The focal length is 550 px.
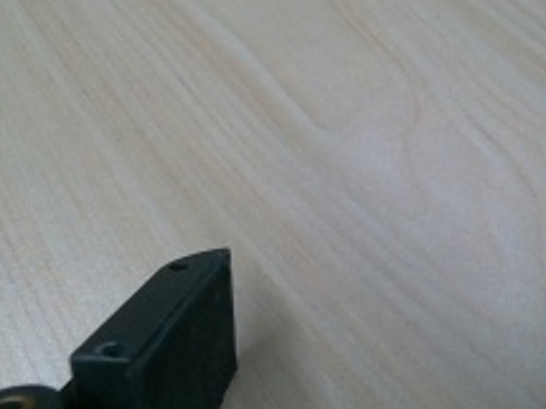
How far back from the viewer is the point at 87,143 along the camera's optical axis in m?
0.141

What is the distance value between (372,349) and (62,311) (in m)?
0.062

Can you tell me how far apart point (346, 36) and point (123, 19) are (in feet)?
0.206

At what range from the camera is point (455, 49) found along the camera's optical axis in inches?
5.65

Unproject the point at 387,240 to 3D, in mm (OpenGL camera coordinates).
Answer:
(24, -7, -114)

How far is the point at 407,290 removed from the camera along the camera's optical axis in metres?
0.107

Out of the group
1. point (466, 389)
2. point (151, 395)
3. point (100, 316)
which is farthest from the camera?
point (100, 316)

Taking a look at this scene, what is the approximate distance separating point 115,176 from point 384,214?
6.2cm

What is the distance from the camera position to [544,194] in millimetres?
115

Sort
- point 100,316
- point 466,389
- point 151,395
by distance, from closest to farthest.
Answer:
point 151,395
point 466,389
point 100,316

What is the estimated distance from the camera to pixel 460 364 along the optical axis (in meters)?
0.097

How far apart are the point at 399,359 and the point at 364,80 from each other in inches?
2.90

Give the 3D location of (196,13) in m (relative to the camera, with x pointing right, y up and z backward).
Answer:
(-0.020, 0.053, -0.164)

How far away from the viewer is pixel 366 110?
0.444 feet

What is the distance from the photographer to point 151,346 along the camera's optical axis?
6.4 centimetres

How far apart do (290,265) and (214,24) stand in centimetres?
8.0

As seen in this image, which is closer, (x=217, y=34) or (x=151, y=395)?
(x=151, y=395)

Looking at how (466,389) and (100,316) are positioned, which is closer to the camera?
(466,389)

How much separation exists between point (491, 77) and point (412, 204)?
4.5cm

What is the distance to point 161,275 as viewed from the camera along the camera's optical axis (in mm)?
82

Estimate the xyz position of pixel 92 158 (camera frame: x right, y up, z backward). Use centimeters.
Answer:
(-4.1, 1.0, -13.8)

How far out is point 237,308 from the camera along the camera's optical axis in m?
0.111

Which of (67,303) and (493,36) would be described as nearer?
(67,303)
